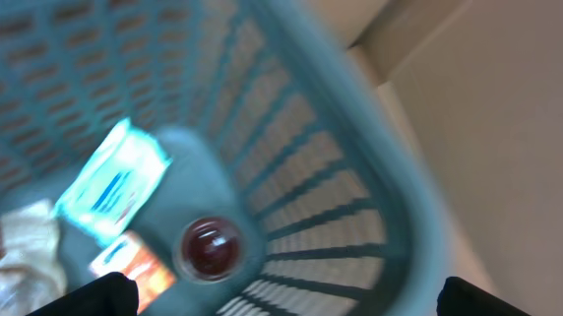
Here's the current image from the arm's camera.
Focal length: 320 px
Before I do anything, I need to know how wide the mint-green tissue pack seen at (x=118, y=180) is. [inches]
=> 2.8 in
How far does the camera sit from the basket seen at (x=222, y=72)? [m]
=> 0.303 m
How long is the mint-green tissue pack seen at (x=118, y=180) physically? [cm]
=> 12.3 cm
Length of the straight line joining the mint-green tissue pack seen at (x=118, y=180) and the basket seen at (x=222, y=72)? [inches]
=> 6.5 in
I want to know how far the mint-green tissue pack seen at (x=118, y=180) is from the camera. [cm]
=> 34.6 cm
